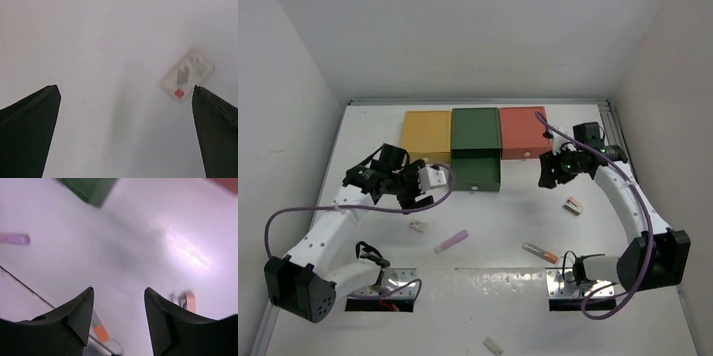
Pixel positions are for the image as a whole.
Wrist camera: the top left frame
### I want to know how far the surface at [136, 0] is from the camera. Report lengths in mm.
~278 mm

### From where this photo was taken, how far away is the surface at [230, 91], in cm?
~29 cm

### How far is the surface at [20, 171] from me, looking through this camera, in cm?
~11 cm

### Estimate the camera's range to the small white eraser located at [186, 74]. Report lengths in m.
~0.29 m

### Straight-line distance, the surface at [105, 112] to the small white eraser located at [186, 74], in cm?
~11 cm

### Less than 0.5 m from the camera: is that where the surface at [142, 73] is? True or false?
true

